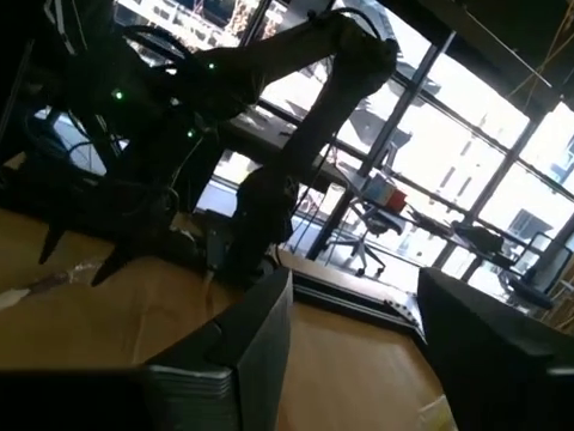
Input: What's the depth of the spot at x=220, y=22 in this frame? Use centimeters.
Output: About 302.5cm from the camera.
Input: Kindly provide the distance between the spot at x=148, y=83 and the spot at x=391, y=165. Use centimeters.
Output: It's about 346.8cm.
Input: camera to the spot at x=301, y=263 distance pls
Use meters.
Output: Roughly 0.762m.
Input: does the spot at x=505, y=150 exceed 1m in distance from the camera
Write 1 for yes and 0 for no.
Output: 1
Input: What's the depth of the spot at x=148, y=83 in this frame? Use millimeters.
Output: Close to 380mm.
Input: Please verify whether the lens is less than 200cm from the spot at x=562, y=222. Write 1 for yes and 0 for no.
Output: 0
